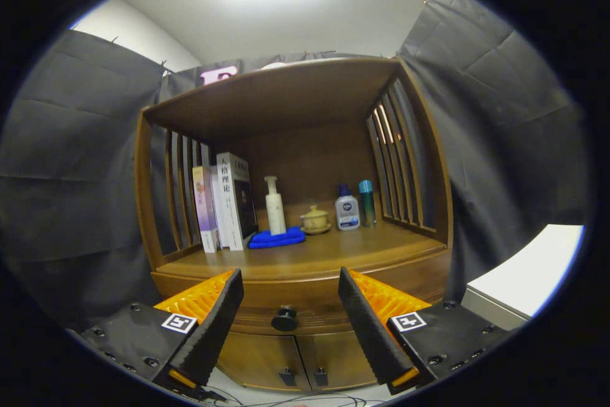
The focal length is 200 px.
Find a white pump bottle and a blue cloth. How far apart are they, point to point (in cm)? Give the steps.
White pump bottle: pixel (273, 197), depth ≈ 53.9 cm
Blue cloth: pixel (262, 241), depth ≈ 46.1 cm
Offset in the image plane ≈ 11.7 cm
Depth offset = 53.9 − 46.1 = 7.8 cm
Total distance = √(offset in the image plane² + depth offset²) = √(11.7² + 7.8²) = 14.1 cm
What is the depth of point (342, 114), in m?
0.535
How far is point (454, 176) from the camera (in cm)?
75.2
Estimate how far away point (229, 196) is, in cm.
46.9
